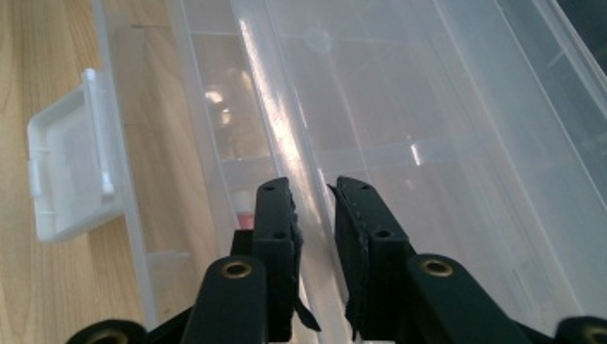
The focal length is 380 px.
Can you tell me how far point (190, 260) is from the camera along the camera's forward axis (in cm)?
24.2

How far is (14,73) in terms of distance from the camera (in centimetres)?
24.5

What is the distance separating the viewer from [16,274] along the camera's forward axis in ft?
0.651

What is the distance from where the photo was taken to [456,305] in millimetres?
61

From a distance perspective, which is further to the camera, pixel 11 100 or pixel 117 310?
pixel 11 100

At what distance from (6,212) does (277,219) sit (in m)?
0.211

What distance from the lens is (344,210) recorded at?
3.66 inches

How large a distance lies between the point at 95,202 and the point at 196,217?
0.335ft

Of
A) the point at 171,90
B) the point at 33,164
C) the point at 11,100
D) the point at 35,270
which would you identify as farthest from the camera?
the point at 171,90

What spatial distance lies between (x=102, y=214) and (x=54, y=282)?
0.282 ft

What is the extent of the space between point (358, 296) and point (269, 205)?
0.030 meters

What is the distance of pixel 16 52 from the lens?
25.2 cm

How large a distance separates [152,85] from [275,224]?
244 mm

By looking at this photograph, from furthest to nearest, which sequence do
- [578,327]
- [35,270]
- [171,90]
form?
[171,90] → [35,270] → [578,327]

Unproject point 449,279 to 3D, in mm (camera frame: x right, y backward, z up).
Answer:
(26, -68, -19)

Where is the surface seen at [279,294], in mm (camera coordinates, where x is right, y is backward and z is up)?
(-5, -77, -26)

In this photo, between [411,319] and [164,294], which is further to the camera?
[164,294]

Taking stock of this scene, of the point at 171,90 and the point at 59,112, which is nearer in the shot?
the point at 59,112

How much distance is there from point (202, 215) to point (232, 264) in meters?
0.196

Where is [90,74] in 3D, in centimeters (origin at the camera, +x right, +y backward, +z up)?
(-9.7, -16.4, 4.4)

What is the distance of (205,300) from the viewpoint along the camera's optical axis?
0.061 meters

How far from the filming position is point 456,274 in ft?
0.227

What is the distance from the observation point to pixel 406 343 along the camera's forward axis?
7.1cm
